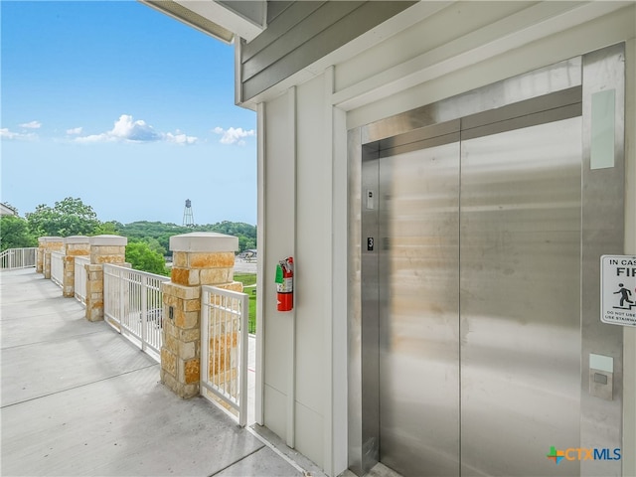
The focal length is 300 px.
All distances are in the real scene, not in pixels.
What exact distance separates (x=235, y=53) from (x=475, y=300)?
261 centimetres

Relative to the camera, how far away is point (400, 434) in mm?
1979

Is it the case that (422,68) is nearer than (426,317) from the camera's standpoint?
Yes

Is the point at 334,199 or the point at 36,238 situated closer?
the point at 334,199

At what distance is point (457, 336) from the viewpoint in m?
1.73

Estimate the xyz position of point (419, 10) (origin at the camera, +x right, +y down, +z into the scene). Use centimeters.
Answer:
(48, -107, 140)

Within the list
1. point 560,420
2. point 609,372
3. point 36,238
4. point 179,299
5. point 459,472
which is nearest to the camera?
point 609,372

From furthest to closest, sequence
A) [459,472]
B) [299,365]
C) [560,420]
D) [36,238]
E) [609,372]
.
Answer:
[36,238]
[299,365]
[459,472]
[560,420]
[609,372]

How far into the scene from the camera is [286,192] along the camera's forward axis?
227cm

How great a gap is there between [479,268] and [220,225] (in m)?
5.33

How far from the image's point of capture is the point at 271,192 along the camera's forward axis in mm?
2404

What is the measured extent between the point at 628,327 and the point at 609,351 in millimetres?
109

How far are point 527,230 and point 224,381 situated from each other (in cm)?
265

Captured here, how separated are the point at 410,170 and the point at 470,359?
117 cm

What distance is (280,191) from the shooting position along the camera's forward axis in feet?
7.63

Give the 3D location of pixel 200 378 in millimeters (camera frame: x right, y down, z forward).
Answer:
(-1129, 1339, 2875)

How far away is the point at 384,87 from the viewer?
1654mm

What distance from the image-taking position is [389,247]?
202cm

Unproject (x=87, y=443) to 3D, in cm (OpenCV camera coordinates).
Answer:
(-167, 149, 218)

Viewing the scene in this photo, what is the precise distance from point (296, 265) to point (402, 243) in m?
0.76

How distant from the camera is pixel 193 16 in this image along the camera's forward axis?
2.33m

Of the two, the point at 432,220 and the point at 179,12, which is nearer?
the point at 432,220

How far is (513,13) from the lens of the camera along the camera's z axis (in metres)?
1.19
